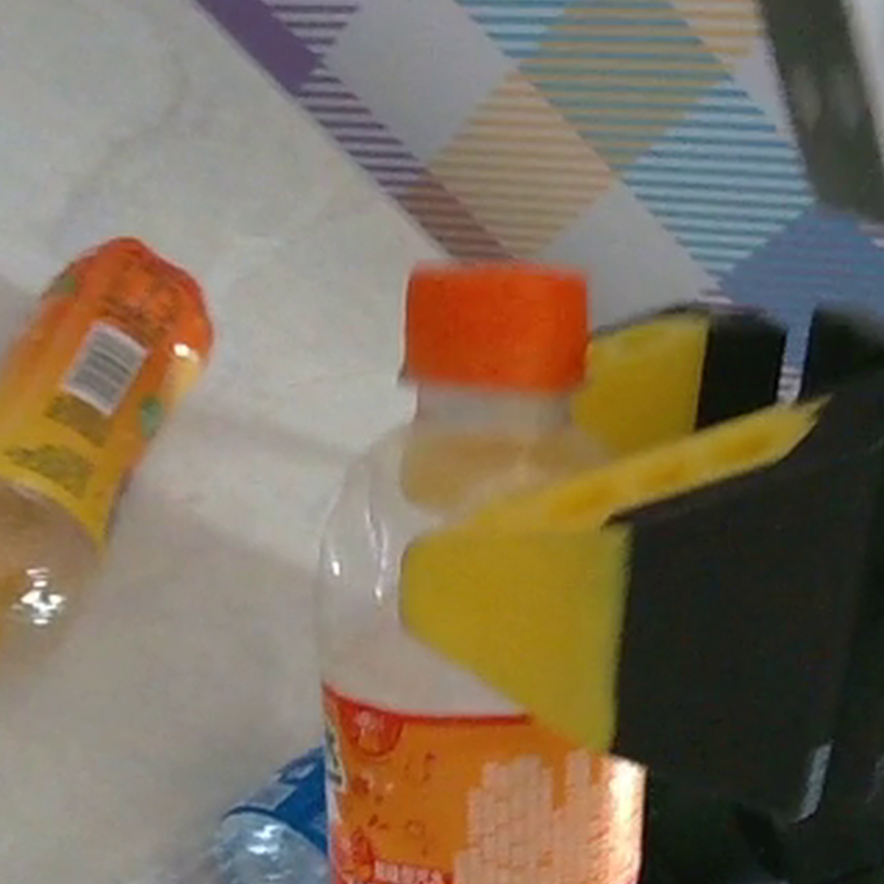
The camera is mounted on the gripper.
### With y measured downward from the top of the image, whose center has the higher y number, the cap at (493, 326) or the orange juice bottle at (9, 515)?
the orange juice bottle

### If a slot were cut just big enough for the orange juice bottle at (9, 515) to pass through lying flat, could the cap at (493, 326) also pass through it?
yes

### If I poke the left side of the cap at (493, 326), as seen in the image, does it move closer to the orange juice bottle at (9, 515)?
no

### Would the orange juice bottle at (9, 515) need a longer hook than the cap at (493, 326) to pull it in to the camera?
yes

### Lowering the maximum range of a depth filter until one of the cap at (493, 326) or the orange juice bottle at (9, 515) is dropped, which goes first?
the orange juice bottle

### Leave the leftmost of the two items and take the other. Which one gets taken, the orange juice bottle at (9, 515) or the cap at (493, 326)?
the cap

